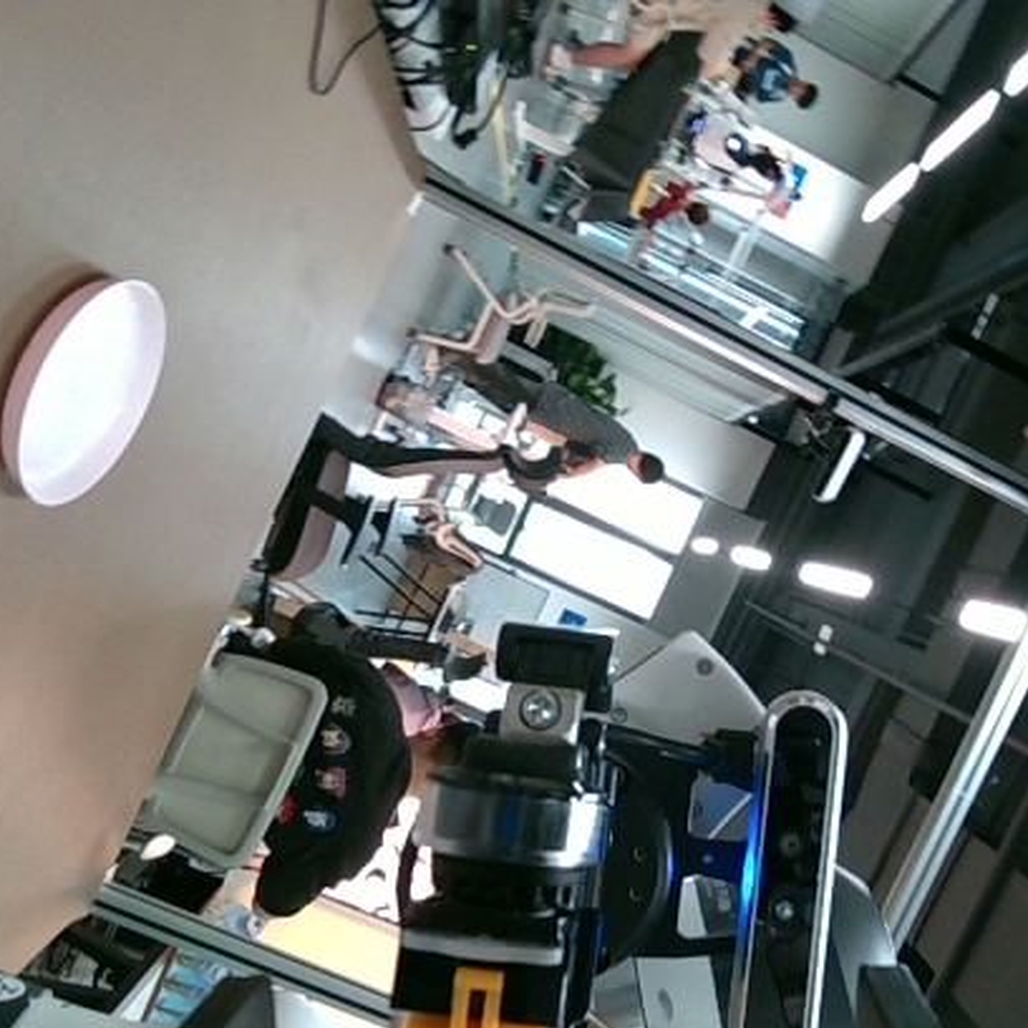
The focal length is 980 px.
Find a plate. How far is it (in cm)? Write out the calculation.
Position in the image: (91, 364)
Endpoints: (33, 498), (129, 281)
Apparent span = √((129 − 33)² + (498 − 281)²) = 237 px
Physical span ≈ 17.9 cm
Depth = focal length × physical span / apparent span = 980 × 17.9 / 237 = 74.0 cm
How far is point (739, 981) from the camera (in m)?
0.292
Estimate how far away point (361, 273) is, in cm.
134.5
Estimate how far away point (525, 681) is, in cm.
26.0
